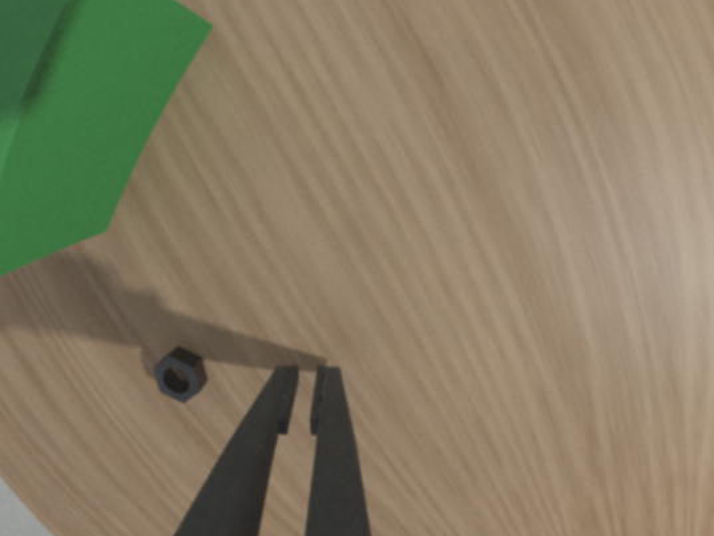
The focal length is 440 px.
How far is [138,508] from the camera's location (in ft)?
0.55

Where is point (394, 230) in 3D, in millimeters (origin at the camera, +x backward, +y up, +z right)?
(-127, 11, 11)

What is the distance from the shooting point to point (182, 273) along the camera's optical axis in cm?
13.3

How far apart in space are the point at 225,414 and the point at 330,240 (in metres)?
0.08

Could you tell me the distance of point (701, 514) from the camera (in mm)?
161

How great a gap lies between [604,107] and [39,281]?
0.677ft

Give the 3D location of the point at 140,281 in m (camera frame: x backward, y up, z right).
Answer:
(-0.135, -0.004, -0.073)

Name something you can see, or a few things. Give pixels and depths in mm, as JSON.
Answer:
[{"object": "block", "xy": [36, 108], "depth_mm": 65}, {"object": "nut", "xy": [173, 381], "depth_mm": 141}]

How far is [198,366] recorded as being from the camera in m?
0.14

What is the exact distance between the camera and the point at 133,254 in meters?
0.13

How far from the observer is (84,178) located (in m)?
0.10

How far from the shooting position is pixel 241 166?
123mm

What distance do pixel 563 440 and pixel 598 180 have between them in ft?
0.32

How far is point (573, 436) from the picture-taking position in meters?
0.14
